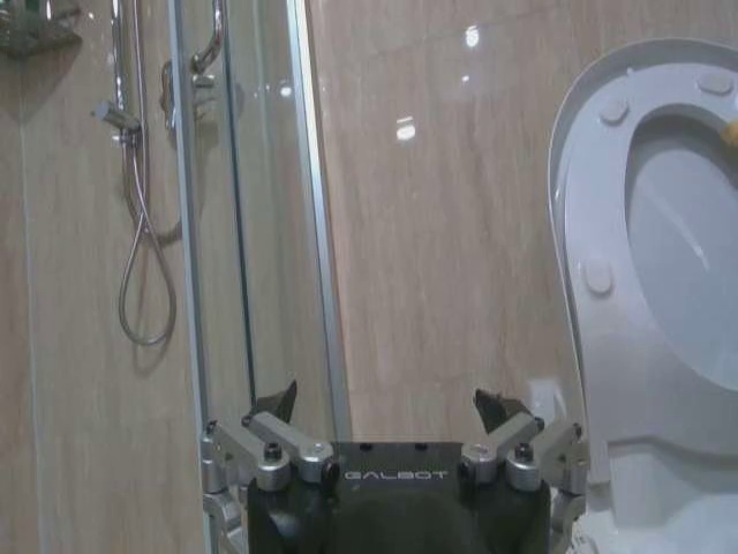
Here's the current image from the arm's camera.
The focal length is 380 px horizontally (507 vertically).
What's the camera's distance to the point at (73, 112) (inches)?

40 in

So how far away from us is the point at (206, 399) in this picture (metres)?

0.44 m

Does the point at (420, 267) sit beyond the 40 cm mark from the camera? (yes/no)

yes

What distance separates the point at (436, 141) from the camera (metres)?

0.87 m

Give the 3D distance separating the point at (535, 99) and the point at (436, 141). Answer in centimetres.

23 cm

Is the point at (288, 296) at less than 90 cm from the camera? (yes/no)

yes

